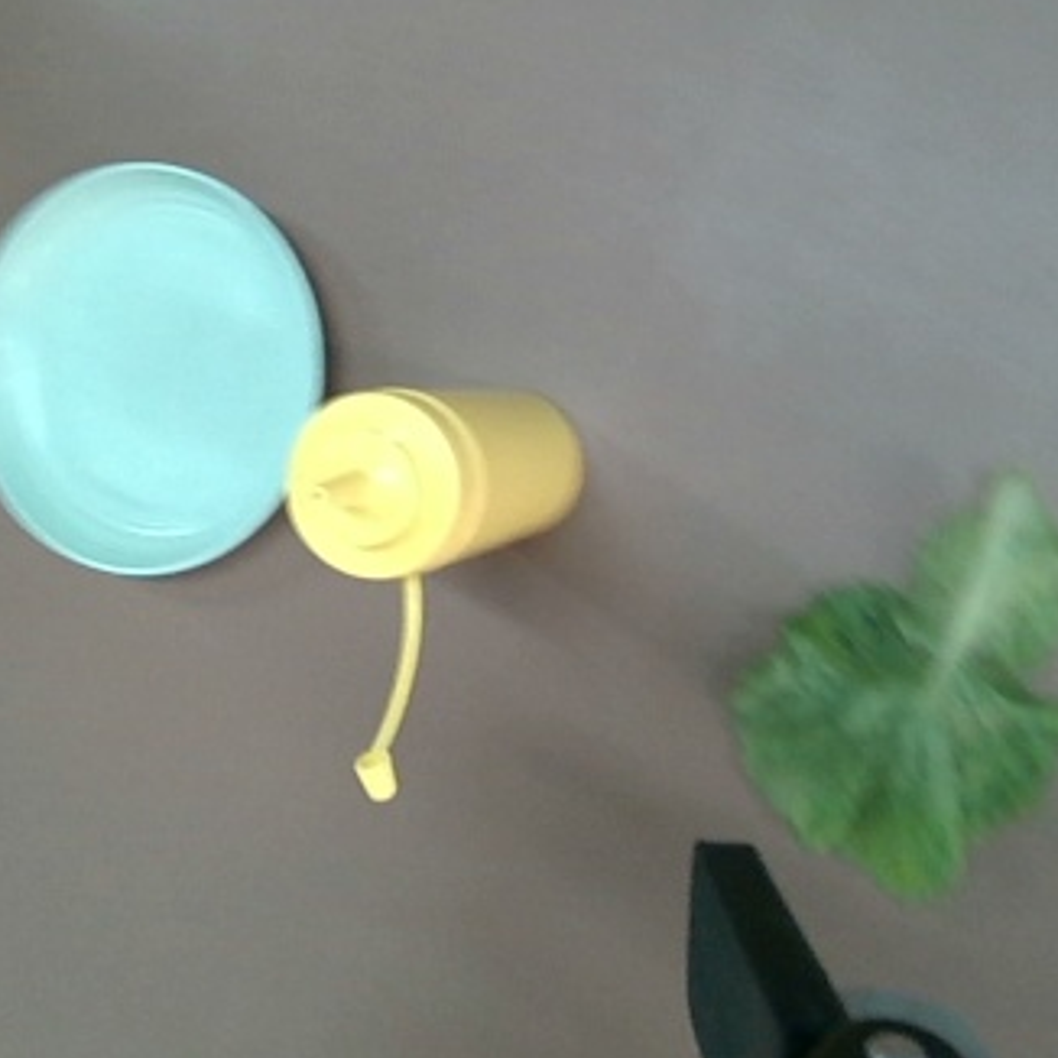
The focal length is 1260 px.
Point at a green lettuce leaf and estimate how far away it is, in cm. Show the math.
Pixel: (897, 725)
Endpoints: (842, 587), (1044, 789)
Size in the image = sqrt((1044 - 842)^2 + (789 - 587)^2) = 286 px
Physical size: about 10.6 cm
Distance from the camera = focal length * physical size / size in the image = 1260 * 10.6 / 286 = 46.7 cm
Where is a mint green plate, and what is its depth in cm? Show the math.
Pixel: (144, 326)
Endpoints: (64, 553), (212, 178)
Size in the image = sqrt((212 - 64)^2 + (553 - 178)^2) = 403 px
Physical size: about 19.8 cm
Distance from the camera = focal length * physical size / size in the image = 1260 * 19.8 / 403 = 61.9 cm
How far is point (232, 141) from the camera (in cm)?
61.4
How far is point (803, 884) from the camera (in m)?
0.519
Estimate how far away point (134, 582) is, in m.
0.634
